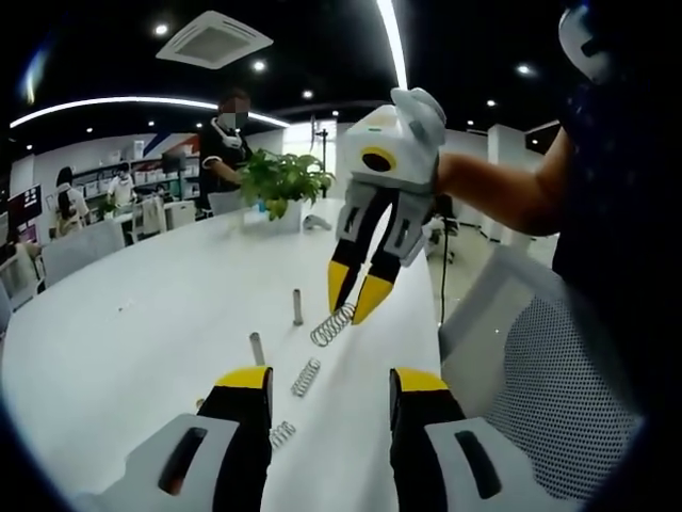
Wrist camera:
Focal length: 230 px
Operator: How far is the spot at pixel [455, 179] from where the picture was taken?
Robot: ~21.5 cm
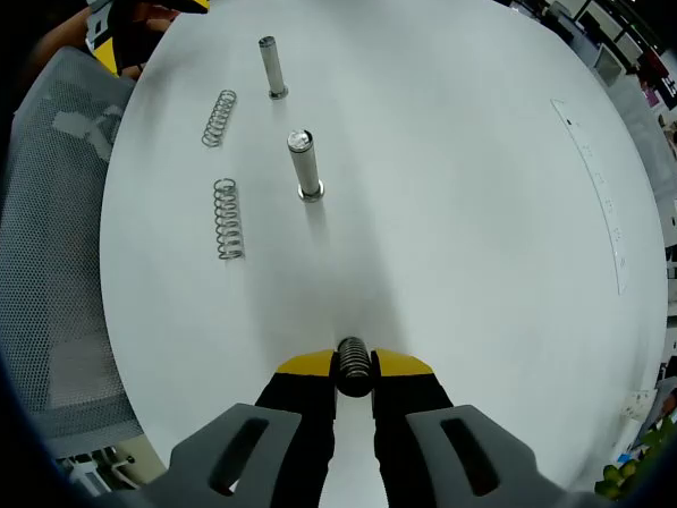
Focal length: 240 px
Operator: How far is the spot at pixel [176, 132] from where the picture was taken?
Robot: ~15.9 cm
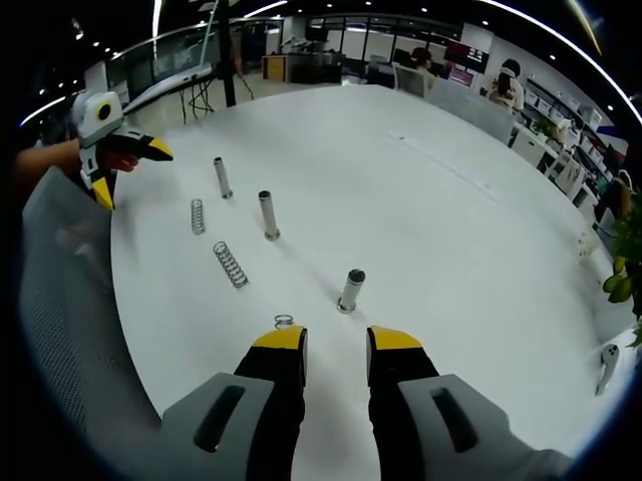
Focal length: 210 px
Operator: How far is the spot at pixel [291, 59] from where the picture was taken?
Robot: ~351.5 cm
